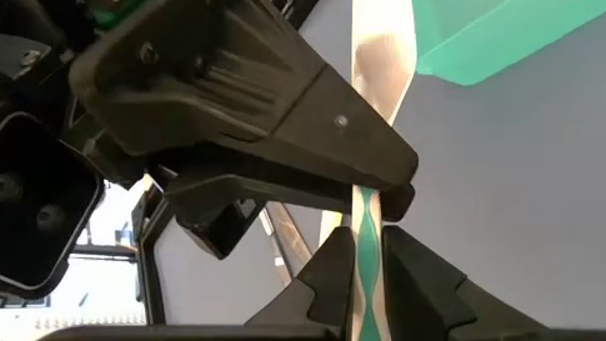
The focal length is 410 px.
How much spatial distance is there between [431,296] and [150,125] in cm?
8.5

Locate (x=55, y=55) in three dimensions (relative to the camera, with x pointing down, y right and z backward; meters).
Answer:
(-0.034, -0.073, -0.123)

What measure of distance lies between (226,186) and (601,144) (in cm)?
20.8

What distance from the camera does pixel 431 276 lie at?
74mm

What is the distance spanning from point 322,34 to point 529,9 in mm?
237

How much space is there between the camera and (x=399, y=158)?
0.107m

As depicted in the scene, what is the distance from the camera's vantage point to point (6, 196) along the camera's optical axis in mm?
109

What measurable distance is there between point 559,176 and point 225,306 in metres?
0.368

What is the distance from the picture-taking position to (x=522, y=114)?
250 millimetres

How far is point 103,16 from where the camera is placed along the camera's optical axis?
0.112 m

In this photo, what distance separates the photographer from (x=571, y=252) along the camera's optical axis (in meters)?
0.215

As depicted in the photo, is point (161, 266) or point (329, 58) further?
point (161, 266)

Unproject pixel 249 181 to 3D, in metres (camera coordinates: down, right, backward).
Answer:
(0.004, -0.017, -0.129)

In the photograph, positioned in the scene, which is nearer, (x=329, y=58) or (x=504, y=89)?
(x=504, y=89)

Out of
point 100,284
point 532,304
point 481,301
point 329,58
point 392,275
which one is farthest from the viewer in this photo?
point 100,284

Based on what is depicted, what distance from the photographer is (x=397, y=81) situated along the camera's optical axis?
11.3 cm

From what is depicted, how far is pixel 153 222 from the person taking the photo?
2.084 feet

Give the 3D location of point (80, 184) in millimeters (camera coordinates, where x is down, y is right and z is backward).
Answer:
(4, -71, -132)

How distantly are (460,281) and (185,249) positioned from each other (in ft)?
1.759

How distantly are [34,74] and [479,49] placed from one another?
22.9 cm

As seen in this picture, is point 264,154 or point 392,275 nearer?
point 392,275

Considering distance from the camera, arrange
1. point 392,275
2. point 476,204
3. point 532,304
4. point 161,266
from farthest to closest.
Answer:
point 161,266, point 476,204, point 532,304, point 392,275

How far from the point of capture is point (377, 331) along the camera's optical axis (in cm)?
9.1
